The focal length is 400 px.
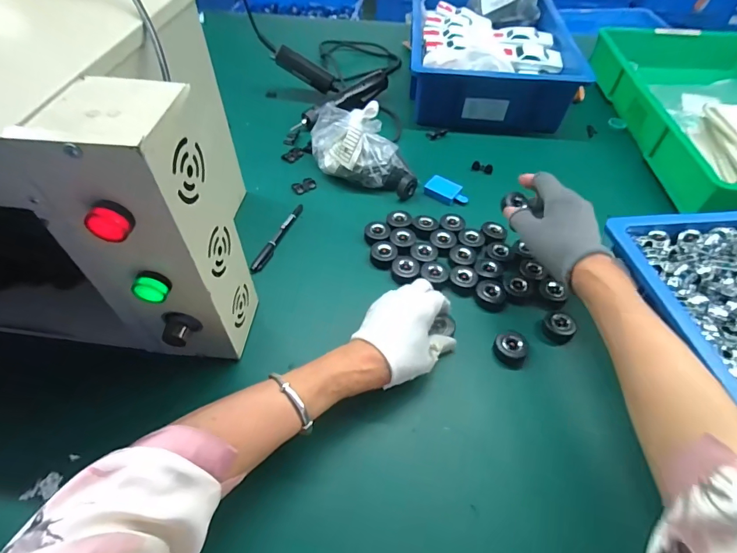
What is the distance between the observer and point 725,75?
86.5cm

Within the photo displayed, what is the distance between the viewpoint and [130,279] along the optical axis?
34.3cm

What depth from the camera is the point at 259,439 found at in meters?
0.333

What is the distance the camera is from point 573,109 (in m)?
0.798

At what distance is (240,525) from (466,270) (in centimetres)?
37.2

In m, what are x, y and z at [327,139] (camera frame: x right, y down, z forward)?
(-0.066, -0.220, 0.642)

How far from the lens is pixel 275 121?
0.755m

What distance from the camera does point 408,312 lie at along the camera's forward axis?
42.1 cm

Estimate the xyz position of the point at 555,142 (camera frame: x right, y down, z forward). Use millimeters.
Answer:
(345, -248, 740)

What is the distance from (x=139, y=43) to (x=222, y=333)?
0.903ft

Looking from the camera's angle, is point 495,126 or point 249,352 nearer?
point 249,352

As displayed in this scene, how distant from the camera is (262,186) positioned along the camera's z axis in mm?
645

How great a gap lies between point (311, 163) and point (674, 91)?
81.8cm

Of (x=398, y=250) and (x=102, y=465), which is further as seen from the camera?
(x=398, y=250)

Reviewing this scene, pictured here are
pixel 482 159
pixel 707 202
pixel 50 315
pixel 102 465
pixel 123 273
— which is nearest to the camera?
pixel 102 465

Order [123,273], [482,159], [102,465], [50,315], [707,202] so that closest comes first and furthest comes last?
1. [102,465]
2. [123,273]
3. [50,315]
4. [707,202]
5. [482,159]

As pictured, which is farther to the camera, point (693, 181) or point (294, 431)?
point (693, 181)

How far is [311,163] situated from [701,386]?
0.582 meters

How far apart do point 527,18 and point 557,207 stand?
672 mm

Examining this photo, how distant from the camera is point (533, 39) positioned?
77.7cm

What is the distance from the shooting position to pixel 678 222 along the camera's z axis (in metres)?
0.496

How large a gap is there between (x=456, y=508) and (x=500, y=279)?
0.273 metres

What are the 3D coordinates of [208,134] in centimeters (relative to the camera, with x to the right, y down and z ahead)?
(-19.9, -17.7, 49.9)
